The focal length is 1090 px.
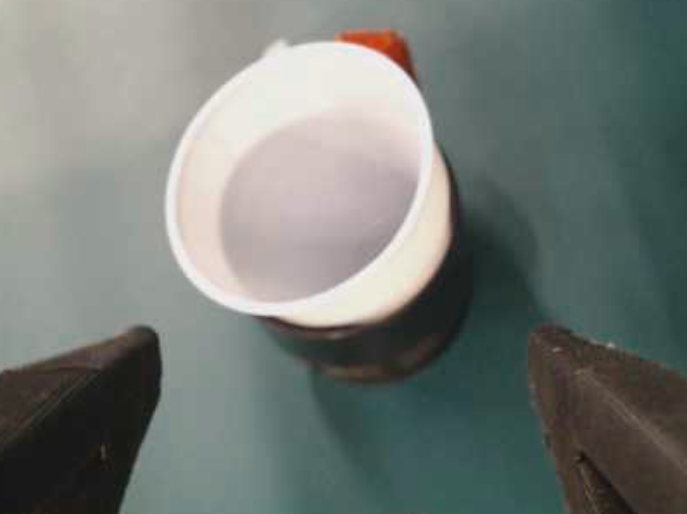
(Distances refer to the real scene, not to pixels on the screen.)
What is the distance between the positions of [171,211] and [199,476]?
10.1 cm

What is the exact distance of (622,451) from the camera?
0.09 metres

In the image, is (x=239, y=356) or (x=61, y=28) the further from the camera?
(x=61, y=28)

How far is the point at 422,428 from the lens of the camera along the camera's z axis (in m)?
0.34

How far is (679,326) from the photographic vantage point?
34.0 centimetres

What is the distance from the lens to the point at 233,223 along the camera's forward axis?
1.039 ft

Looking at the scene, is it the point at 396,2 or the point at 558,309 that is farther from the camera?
the point at 396,2

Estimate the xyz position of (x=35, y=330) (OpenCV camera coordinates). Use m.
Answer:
(-0.109, 0.026, 0.387)

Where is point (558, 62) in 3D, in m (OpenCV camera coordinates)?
(0.076, -0.068, 0.385)

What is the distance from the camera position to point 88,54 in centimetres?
42.9

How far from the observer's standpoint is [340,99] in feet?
1.01

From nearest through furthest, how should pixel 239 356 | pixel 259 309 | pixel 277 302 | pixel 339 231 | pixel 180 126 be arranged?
pixel 259 309 → pixel 277 302 → pixel 339 231 → pixel 239 356 → pixel 180 126

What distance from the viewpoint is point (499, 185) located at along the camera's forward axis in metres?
0.37

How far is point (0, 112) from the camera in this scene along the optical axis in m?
0.43

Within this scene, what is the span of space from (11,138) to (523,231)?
0.653ft

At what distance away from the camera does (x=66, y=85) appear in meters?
0.42

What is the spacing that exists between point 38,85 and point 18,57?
1.7 centimetres

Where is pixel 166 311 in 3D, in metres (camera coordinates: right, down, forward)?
(-0.061, 0.019, 0.379)

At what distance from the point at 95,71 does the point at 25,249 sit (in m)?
0.07

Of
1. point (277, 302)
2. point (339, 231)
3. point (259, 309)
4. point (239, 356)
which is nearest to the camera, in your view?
point (259, 309)

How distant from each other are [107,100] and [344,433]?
0.532 feet

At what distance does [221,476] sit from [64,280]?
9.6 cm

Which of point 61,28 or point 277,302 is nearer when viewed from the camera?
point 277,302
